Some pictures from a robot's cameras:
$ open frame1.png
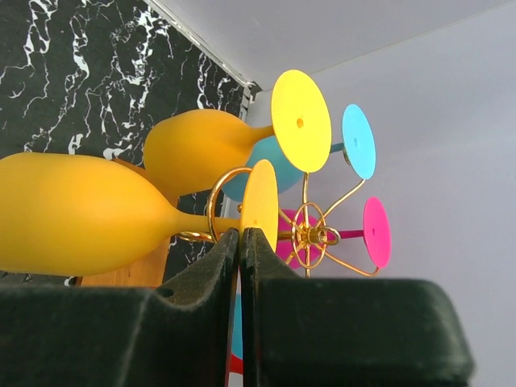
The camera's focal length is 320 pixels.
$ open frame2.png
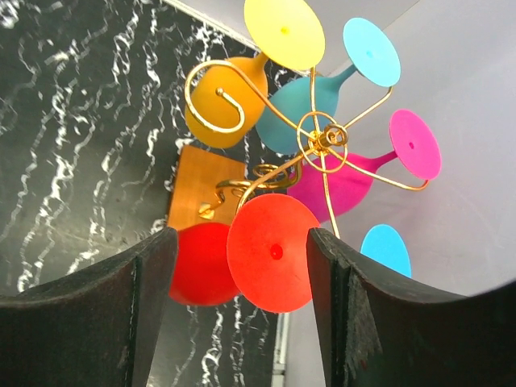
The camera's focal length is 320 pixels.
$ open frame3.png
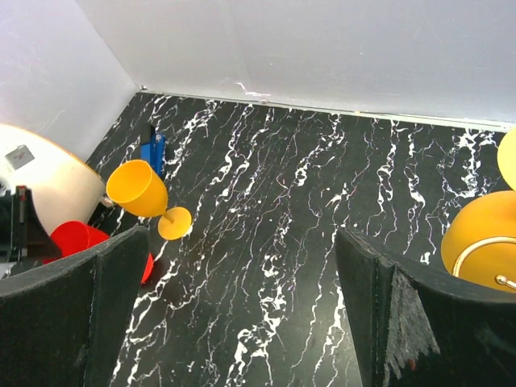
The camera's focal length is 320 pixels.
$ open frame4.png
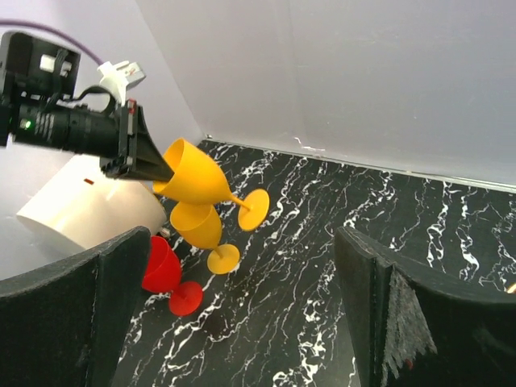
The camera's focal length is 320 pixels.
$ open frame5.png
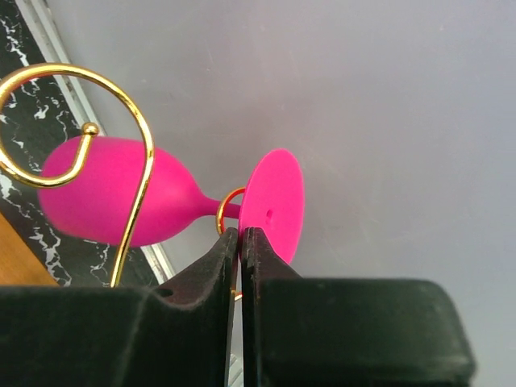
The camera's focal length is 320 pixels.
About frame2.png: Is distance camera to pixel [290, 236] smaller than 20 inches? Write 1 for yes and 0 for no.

1

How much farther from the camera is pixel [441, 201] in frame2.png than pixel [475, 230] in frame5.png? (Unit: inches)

6.9 inches

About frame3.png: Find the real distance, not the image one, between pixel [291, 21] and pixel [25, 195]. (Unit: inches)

about 20.9 inches

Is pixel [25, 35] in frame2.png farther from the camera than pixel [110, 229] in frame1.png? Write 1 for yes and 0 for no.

1

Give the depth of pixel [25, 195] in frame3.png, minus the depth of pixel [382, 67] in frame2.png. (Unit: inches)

4.9 inches

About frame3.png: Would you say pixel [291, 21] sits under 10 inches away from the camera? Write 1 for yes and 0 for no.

0

